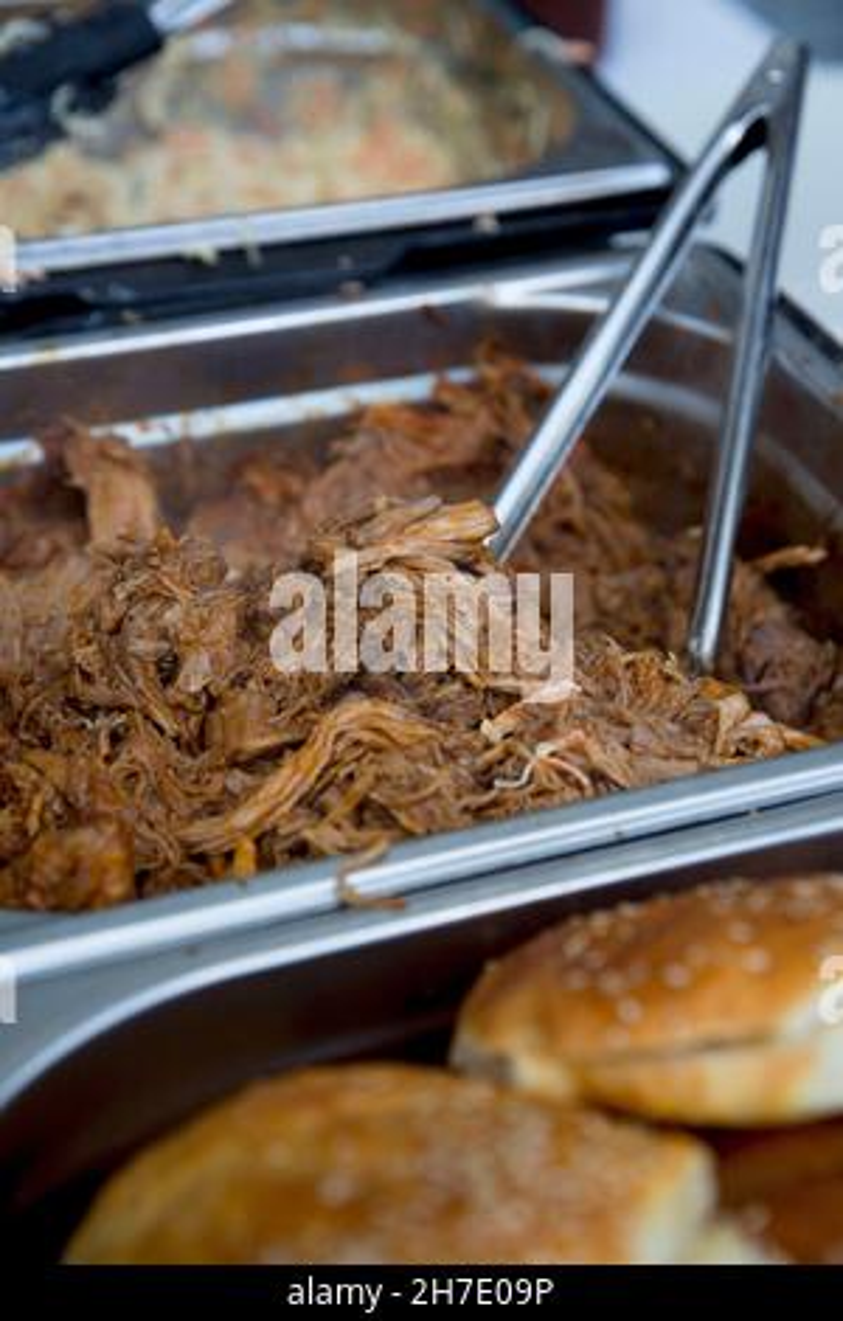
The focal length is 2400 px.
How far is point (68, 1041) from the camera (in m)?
0.492
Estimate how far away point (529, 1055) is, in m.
0.473
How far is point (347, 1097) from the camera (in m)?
0.464
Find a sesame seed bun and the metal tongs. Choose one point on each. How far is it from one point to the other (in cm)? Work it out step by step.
Sesame seed bun: pixel (400, 1179), depth ≈ 44.8 cm
Metal tongs: pixel (633, 313), depth ≈ 64.7 cm
Gap across the image ≈ 19.9 cm
Depth gap = 64.7 − 44.8 = 19.9 cm
Distance = √(gap across the image² + depth gap²) = √(19.9² + 19.9²) = 28.1 cm
